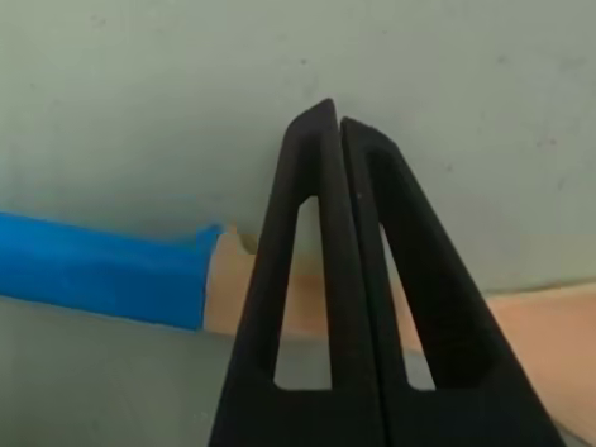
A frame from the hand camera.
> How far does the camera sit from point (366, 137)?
About 4.8 in
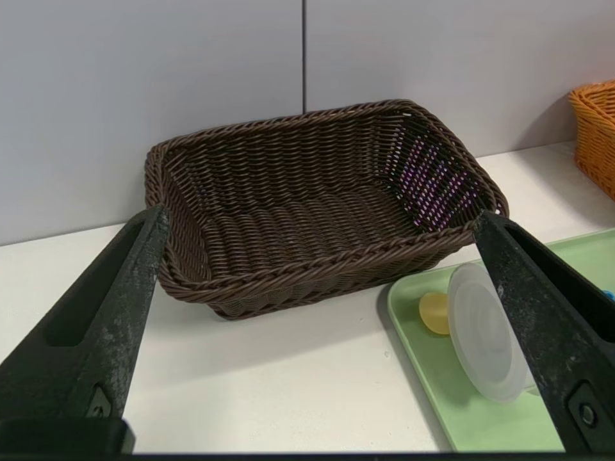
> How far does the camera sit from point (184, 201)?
About 16.7 in
